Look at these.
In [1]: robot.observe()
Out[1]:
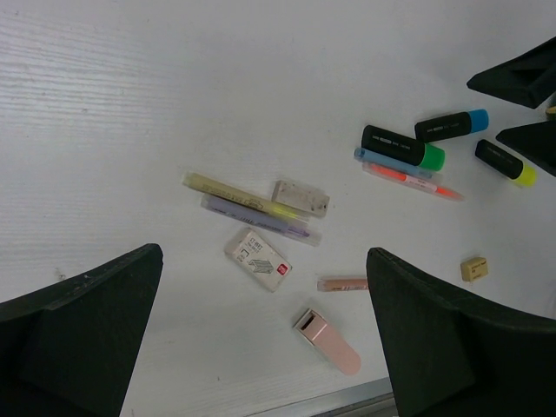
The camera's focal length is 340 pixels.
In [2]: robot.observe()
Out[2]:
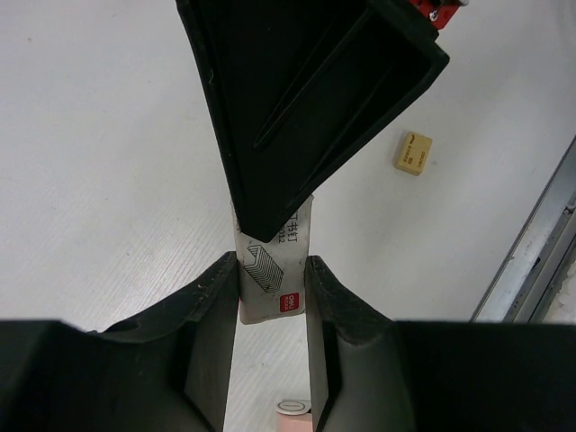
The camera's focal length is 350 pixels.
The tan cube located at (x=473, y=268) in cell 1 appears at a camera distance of 412 millimeters.
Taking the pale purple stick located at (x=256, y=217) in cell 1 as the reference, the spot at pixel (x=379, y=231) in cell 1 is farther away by 65 millimeters.
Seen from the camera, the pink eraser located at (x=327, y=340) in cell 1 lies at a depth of 307 millimeters.
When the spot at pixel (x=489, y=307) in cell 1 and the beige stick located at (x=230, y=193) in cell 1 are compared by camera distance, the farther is the beige stick located at (x=230, y=193) in cell 1.
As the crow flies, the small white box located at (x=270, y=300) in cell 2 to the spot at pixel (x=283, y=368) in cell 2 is 166 millimeters.
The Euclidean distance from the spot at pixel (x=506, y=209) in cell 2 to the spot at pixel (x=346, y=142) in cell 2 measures 264 millimeters.
